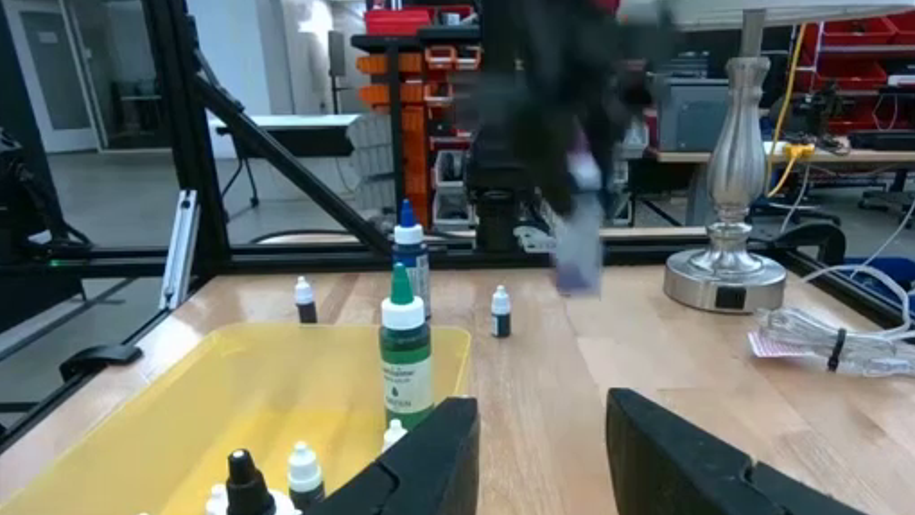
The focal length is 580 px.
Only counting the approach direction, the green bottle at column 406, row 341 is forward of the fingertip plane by 23.8 centimeters.
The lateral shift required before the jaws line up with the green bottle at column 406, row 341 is 6.2 centimeters left.
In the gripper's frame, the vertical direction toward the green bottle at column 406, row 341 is down.
